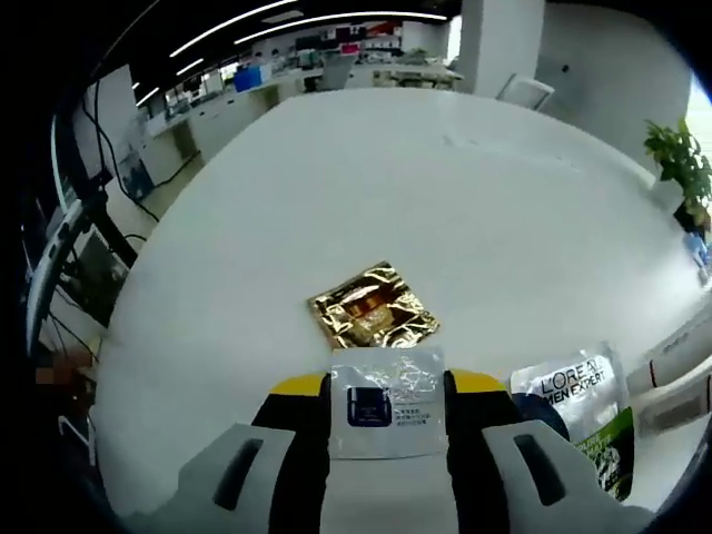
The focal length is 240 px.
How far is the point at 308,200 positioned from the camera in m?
0.220

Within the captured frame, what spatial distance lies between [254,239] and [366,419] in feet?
0.579

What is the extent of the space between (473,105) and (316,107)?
0.439 metres

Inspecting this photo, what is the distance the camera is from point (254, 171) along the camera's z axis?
0.273 m

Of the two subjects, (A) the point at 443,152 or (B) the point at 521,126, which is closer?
(A) the point at 443,152

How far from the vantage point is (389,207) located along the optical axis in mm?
208

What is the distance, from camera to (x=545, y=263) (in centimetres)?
16.7

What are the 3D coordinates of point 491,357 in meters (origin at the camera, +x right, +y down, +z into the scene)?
(0.068, 0.051, 0.125)

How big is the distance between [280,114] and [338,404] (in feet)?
2.196

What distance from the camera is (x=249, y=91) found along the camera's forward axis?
1.392 metres

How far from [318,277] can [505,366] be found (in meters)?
0.138

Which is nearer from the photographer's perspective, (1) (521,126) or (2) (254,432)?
(2) (254,432)

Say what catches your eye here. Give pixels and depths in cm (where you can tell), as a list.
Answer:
- crinkled gold foil packet (373, 313): 14.5 cm
- pouch (579, 403)

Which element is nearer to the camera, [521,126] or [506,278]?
[506,278]

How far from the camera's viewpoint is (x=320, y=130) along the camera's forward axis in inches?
13.81

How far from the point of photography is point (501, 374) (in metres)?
0.118

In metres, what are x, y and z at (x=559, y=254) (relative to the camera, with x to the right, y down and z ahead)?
(0.169, -0.018, 0.173)

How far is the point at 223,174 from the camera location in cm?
28.5
